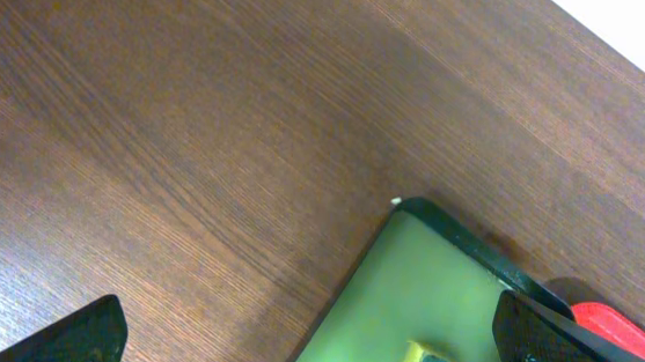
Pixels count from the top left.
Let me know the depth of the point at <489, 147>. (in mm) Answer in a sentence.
From where the picture was taken, the point at <489, 147> is about 376 mm away.
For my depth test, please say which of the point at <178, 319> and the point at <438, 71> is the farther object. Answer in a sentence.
Depth comparison of the point at <178, 319> and the point at <438, 71>: the farther is the point at <438, 71>.
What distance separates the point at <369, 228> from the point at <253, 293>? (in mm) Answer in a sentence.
Taking depth into account, the point at <369, 228> and the point at <253, 293> are 117 mm apart.
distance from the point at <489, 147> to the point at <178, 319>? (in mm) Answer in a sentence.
The segment joining the point at <489, 147> and the point at <178, 319> has a length of 326 mm.
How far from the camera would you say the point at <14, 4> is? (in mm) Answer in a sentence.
Looking through the camera, the point at <14, 4> is about 318 mm away.
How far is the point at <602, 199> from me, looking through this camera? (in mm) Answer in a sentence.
The camera sees the point at <602, 199> at a depth of 389 mm.
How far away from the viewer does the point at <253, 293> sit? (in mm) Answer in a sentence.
In this image, the depth of the point at <253, 293> is roughly 315 mm.
